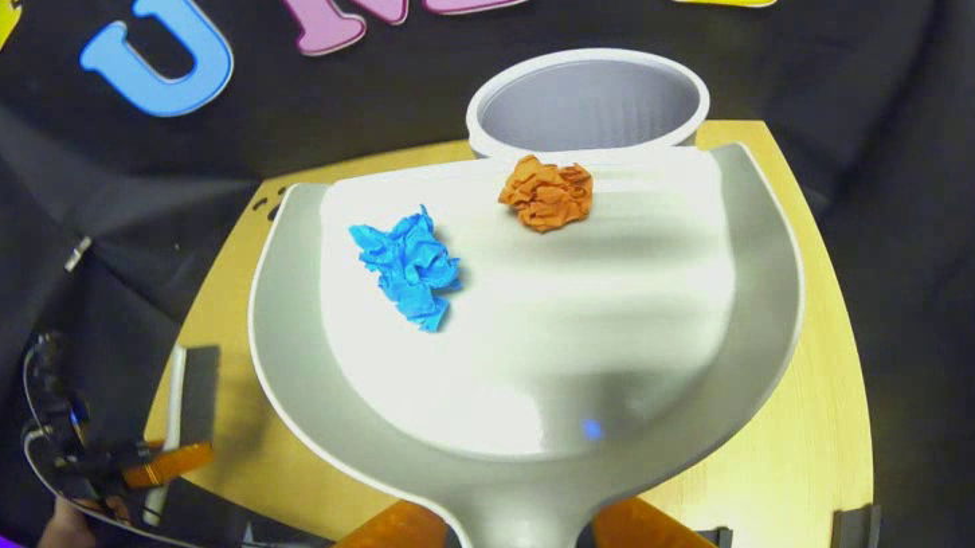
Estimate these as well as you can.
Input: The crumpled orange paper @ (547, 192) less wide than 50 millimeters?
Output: Yep.
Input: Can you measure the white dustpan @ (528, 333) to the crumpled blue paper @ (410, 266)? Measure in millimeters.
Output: That's roughly 51 millimeters.
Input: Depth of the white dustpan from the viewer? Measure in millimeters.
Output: Looks like 150 millimeters.
